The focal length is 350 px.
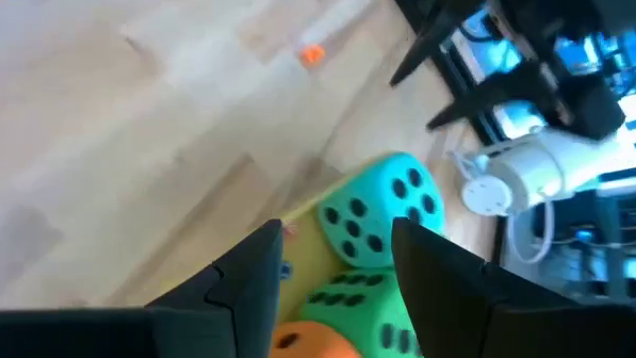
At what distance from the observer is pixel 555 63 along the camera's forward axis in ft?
0.739

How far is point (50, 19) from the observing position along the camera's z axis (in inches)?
8.64

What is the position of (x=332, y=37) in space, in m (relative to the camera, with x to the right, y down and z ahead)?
(0.018, -0.169, 0.420)

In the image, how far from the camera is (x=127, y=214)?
0.732 ft

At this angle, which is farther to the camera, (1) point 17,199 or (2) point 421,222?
(2) point 421,222

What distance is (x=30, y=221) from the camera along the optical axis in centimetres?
18.9

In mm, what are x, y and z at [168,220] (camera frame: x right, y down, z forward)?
(-104, 29, 240)

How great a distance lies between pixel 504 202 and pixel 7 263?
54.4cm

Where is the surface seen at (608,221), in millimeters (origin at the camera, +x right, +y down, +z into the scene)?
(2366, 343, 2860)

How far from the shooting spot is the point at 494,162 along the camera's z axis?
52.5 centimetres

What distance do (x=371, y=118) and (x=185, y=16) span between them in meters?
0.236

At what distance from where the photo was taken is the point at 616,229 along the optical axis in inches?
112.37

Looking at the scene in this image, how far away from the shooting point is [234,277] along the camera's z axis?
0.226 feet

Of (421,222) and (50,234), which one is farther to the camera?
(421,222)

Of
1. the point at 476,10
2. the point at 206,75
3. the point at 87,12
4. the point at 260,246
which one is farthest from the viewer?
the point at 206,75

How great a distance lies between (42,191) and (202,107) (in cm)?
12.4

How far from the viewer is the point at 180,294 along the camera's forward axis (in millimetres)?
62

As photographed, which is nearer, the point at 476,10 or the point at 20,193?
the point at 20,193

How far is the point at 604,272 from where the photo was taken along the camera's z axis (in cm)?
290.5

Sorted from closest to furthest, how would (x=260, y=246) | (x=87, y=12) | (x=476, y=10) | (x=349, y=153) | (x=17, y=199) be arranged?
(x=260, y=246)
(x=17, y=199)
(x=476, y=10)
(x=87, y=12)
(x=349, y=153)

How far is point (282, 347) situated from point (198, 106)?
0.190 metres

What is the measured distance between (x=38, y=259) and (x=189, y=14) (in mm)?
215

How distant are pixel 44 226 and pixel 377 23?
0.462 metres
